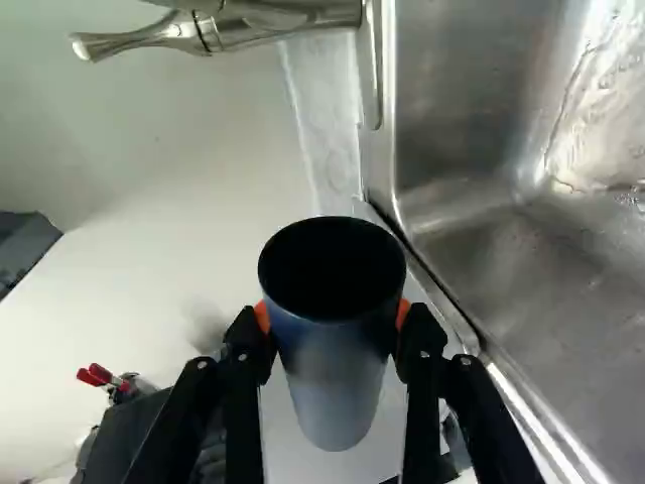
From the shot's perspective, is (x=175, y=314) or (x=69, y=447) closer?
(x=175, y=314)

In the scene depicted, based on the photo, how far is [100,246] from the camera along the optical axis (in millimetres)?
431

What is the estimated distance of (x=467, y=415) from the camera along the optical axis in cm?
10.8

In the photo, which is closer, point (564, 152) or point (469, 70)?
point (469, 70)

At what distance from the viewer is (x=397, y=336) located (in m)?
0.141

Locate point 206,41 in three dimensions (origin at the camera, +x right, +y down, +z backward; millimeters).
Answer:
(-119, -200, -225)

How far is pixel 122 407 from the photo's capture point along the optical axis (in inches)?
19.64

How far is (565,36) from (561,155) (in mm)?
127

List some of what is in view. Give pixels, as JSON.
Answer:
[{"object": "cup", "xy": [334, 377]}]

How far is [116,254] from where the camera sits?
1.470 ft

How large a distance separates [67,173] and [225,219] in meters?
0.229

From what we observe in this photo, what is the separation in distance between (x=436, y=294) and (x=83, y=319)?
0.709 meters

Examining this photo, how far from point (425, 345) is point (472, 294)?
0.176m

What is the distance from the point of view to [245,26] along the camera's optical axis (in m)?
0.220

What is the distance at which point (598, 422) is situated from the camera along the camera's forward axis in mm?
166

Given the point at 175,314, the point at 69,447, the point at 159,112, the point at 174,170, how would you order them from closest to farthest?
the point at 159,112 → the point at 174,170 → the point at 175,314 → the point at 69,447

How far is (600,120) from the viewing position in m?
0.253

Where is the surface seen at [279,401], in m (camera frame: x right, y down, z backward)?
(-0.088, 0.259, -0.416)
